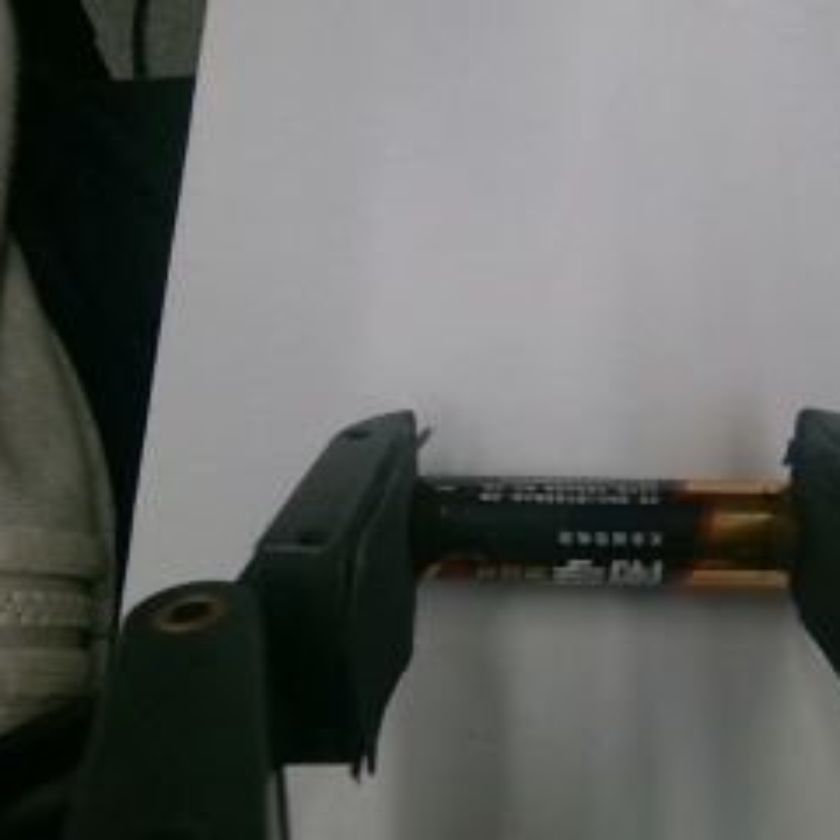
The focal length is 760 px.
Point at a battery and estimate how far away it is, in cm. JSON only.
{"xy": [582, 533], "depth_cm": 9.6}
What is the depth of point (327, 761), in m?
0.07
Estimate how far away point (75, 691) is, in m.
0.14
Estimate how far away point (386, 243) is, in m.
0.12
